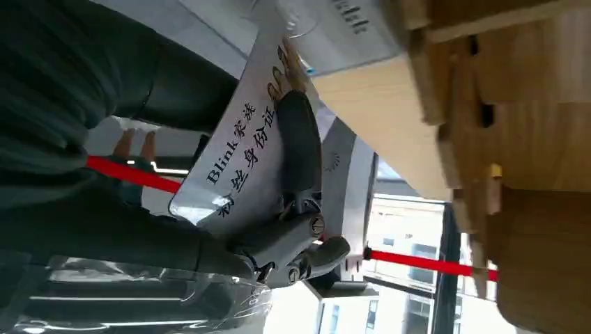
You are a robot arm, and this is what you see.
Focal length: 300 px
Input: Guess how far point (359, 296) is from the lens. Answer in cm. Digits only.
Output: 118.4
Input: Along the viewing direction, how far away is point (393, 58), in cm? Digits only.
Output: 15.1
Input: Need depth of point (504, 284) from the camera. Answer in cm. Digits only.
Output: 13.7
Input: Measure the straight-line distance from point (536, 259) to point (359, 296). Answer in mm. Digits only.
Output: 1157
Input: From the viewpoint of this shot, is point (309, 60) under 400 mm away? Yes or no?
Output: yes
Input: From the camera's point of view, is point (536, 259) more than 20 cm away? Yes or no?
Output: no
